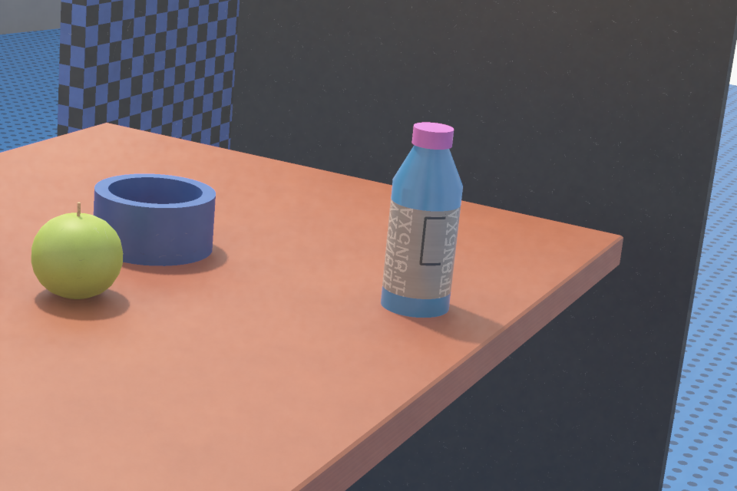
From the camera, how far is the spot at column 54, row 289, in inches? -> 43.3 in.
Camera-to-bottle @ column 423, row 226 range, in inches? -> 44.3 in.
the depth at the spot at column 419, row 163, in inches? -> 44.2 in.
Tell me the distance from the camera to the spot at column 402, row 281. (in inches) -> 45.0 in.
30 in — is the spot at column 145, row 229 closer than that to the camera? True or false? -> False.
